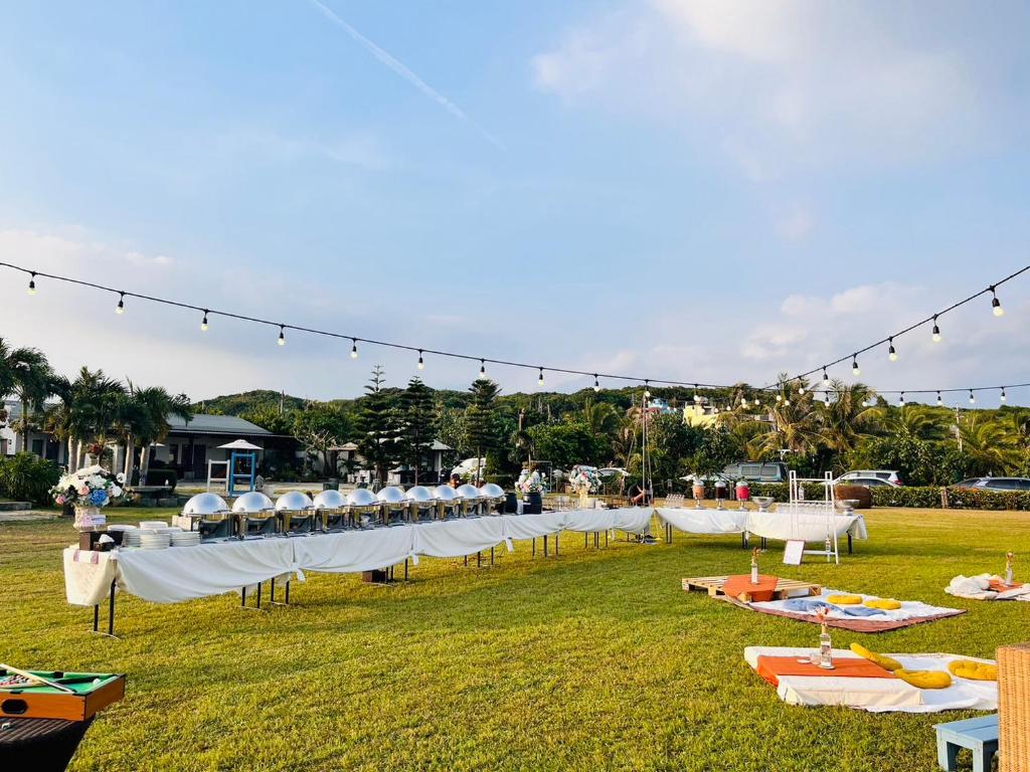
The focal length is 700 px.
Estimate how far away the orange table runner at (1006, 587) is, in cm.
772.7
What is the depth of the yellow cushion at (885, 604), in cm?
687.5
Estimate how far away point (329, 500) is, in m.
7.195
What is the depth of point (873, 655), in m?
4.742
